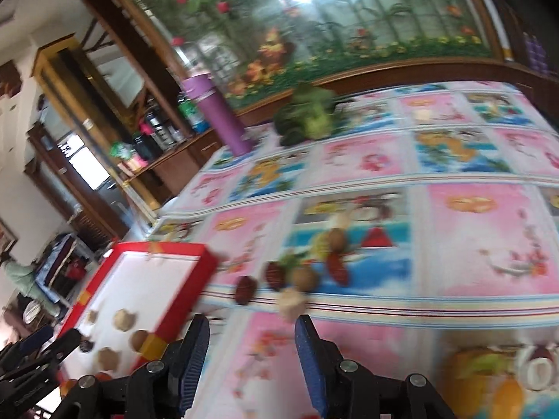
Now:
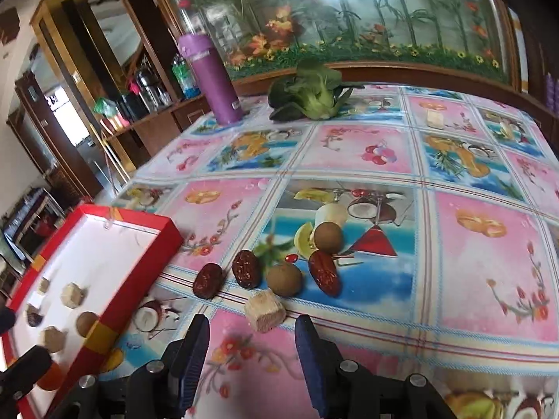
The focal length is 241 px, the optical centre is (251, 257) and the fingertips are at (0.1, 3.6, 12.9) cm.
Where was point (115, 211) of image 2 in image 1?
[154, 245]
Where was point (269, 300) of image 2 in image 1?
[293, 298]
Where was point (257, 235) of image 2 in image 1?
[280, 248]
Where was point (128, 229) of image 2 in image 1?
[167, 259]
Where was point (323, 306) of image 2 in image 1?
[337, 295]
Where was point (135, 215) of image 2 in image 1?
[172, 246]
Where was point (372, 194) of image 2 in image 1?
[371, 198]
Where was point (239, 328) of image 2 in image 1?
[273, 323]
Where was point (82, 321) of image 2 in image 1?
[136, 338]
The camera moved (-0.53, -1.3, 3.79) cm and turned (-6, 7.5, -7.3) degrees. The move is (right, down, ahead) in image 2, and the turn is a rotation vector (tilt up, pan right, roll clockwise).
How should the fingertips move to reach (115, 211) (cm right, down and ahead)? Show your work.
Same point in image 1: (154, 245)
Lens distortion: too large to triangulate
Estimated depth ≈ 26.1 cm
Right of the camera ≈ -16.9 cm
Down from the camera ≈ -5.8 cm
Offset = (right, down, depth) − fingertips = (-16.9, -5.8, 26.1) − (0.1, 3.6, 12.9) = (-17.0, -9.4, 13.2) cm
If I closed now, would that point be between the fingertips? no
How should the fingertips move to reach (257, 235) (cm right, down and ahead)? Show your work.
Same point in image 1: (280, 248)
Lens distortion: small
Corrected for the turn = (280, 248) rotated by (6, -7.5, 7.3) degrees = (251, 225)
Parallax in y = 225 − 235 = -10 px
Pixels from centre = 225 − 257 = -32 px
Depth = (focal length × move down − pixels from centre × move ahead) / parallax = (241 × (-1.3) − (-32) × 3.79) / (-10) = (-313.3 − (-121.28)) / (-10) = -192.02 / (-10) = 19.2 cm
Right of the camera = (x − centre x) × depth / focal length = (257 − 251) × 19.2 / 241 = 0.5 cm
Down from the camera = (y − centre y) × depth / focal length = (235 − 257) × 19.2 / 241 = -1.8 cm
Offset = (right, down, depth) − fingertips = (0.5, -1.8, 19.2) − (0.1, 3.6, 12.9) = (0.4, -5.4, 6.3) cm
If I closed now, would that point be between the fingertips? no
